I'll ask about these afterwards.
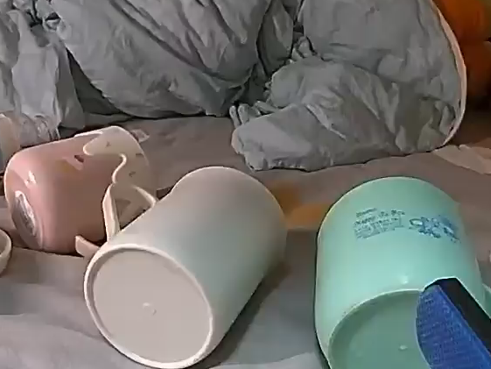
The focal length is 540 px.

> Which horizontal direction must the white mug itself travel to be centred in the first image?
right
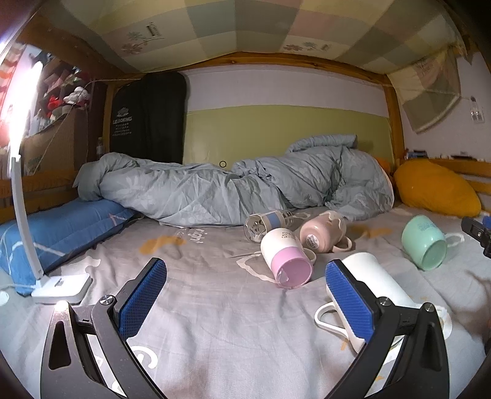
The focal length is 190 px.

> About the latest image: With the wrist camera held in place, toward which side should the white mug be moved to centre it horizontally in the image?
left
